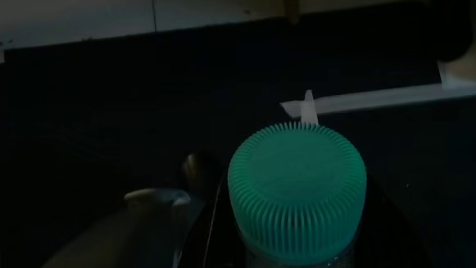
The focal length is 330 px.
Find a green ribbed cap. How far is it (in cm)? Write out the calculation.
Position in the image: (297, 174)
Edge pixels: (296, 122), (296, 265)
Span in the image = 265 − 122 = 143 px
True span ≈ 3.2 cm
Distance = focal length × true span / span in the image = 330 × 3.2 / 143 = 7.4 cm
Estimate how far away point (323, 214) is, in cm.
6.4
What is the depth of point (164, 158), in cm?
58.9
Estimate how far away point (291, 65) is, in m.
0.612
